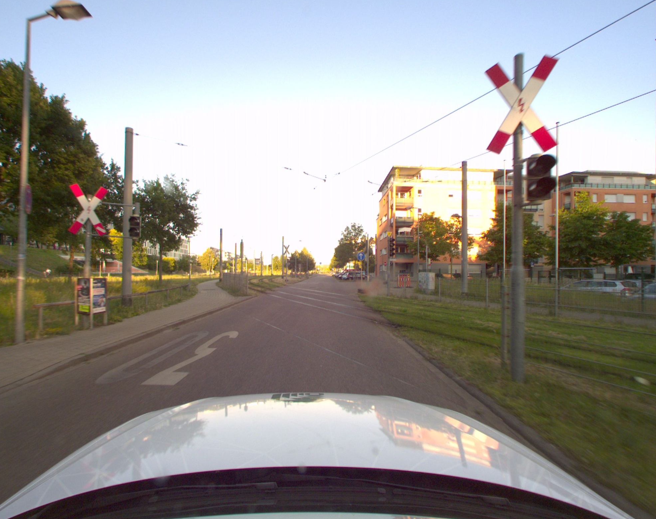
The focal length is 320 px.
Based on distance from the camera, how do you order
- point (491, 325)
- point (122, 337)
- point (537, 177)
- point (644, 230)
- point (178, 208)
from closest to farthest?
point (537, 177) < point (122, 337) < point (491, 325) < point (178, 208) < point (644, 230)

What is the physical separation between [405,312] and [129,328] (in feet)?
28.5

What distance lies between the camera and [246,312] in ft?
38.6

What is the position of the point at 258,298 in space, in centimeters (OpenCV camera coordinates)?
(-391, 215, 1745)

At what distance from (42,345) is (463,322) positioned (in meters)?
10.2

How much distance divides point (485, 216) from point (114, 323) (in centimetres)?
5349

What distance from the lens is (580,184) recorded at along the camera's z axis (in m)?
55.8

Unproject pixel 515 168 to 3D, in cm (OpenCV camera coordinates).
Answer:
(249, -120, 470)

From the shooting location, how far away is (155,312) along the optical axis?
10422 millimetres

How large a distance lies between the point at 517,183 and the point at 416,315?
7089 millimetres

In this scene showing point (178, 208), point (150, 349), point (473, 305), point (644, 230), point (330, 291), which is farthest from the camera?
point (644, 230)

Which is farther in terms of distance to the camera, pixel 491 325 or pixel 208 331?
pixel 491 325

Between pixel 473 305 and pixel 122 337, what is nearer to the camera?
pixel 122 337

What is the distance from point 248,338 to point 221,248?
31.8 m

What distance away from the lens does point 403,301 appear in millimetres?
16443

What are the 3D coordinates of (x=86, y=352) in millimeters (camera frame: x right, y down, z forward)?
(-4424, 1674, 5368)

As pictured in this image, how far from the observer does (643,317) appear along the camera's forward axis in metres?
11.6

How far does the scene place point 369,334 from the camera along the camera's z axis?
7845 millimetres

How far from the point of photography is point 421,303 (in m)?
15.5

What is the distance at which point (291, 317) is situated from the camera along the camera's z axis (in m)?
10.5

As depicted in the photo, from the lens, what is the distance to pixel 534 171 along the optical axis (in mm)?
4512

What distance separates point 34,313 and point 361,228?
45.7 metres

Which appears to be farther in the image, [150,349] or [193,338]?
[193,338]
